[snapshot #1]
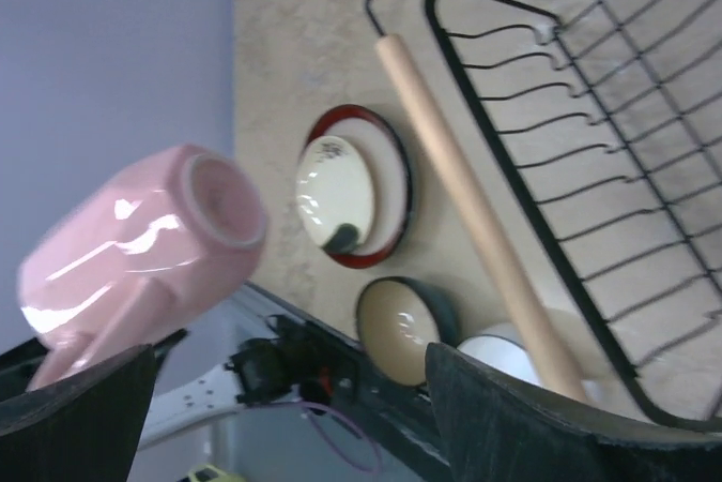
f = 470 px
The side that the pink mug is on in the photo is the left.
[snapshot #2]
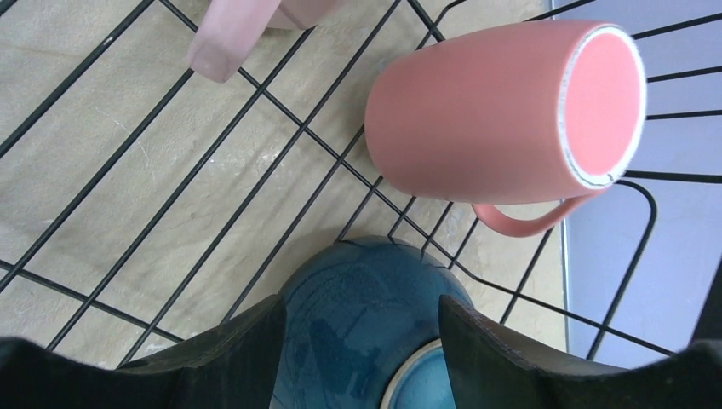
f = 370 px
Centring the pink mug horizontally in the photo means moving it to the left.
